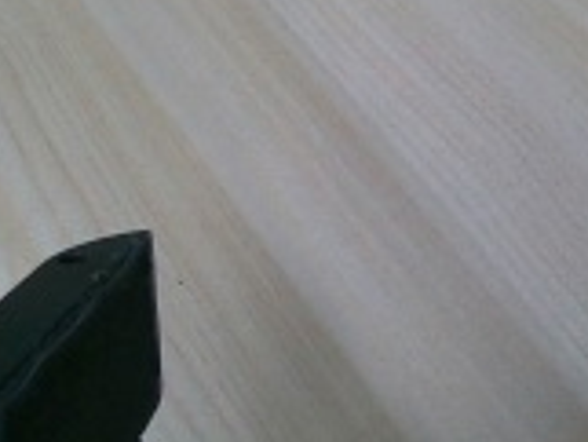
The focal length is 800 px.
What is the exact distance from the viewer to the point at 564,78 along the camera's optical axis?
0.16 m

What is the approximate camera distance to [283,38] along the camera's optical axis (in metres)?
0.17

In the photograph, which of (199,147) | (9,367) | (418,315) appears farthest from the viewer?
(199,147)

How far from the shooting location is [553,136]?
0.15 meters

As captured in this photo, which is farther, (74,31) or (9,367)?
(74,31)

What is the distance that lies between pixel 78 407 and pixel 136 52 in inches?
4.34

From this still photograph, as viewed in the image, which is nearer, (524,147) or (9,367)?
(9,367)

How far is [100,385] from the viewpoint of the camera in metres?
0.08

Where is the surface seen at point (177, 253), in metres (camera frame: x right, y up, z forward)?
(-0.021, -0.006, 0.153)

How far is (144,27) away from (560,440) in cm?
12.0

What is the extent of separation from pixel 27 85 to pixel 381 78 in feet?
0.24

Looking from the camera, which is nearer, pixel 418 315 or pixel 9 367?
pixel 9 367

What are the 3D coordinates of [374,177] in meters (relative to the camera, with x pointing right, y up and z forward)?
(0.016, 0.009, 0.154)

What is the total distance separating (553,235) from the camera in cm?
14.3

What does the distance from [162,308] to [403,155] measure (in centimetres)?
5.4

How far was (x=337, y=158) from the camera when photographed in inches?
6.16

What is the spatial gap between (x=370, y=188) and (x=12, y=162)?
72mm

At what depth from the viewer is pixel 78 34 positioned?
178 mm

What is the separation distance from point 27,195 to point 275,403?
0.215 ft

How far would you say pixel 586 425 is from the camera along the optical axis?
12.9 cm

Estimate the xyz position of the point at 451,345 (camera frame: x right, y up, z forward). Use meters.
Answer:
(0.028, -0.022, 0.138)

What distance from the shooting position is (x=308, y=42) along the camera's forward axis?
0.554 feet

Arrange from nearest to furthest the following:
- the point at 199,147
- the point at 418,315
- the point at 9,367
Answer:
1. the point at 9,367
2. the point at 418,315
3. the point at 199,147
